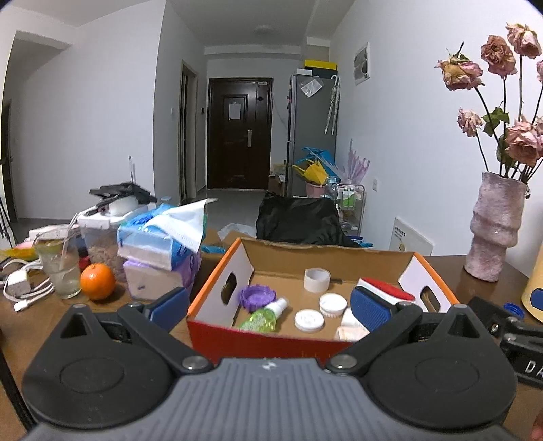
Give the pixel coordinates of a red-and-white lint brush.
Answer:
[387,291]

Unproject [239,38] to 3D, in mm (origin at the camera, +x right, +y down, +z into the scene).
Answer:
(-520, -3118, 3351)

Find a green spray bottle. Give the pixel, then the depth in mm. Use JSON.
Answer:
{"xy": [263, 317], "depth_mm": 308}

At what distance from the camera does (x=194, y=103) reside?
3547 mm

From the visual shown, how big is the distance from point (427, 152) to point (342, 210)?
2.976 feet

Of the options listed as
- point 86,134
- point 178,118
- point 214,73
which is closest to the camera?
point 86,134

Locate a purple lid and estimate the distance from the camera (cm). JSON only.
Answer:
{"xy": [256, 297], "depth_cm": 37.0}

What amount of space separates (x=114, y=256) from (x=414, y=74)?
157.0cm

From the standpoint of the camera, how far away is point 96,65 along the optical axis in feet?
6.325

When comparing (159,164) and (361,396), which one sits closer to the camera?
(361,396)

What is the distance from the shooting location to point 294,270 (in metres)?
0.453

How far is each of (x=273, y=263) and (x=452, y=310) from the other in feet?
1.250

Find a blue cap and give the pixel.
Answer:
[514, 309]

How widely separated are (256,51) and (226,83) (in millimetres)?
811

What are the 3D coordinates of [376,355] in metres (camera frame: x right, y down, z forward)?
(0.031, 0.037, 0.062)

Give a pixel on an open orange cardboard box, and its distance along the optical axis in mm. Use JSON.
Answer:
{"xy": [209, 293], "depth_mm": 290}

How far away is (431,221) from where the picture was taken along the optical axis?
3.467 ft

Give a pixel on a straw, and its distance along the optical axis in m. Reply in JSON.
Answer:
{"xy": [66, 242], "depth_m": 0.330}

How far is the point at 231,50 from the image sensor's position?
11.943ft

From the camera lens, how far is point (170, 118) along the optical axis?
2.738 meters

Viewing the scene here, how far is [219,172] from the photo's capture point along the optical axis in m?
4.619

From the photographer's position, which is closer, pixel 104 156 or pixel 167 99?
pixel 104 156

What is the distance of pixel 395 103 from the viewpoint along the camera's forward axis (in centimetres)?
134.2
